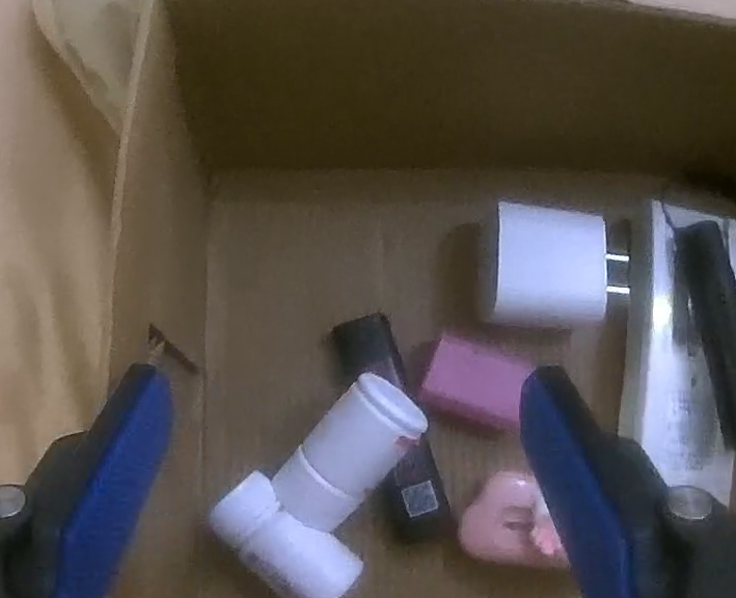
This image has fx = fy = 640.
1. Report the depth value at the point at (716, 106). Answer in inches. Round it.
8 in
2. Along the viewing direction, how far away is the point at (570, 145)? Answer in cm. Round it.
23 cm
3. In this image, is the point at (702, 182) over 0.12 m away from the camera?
yes
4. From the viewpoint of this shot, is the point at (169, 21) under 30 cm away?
yes
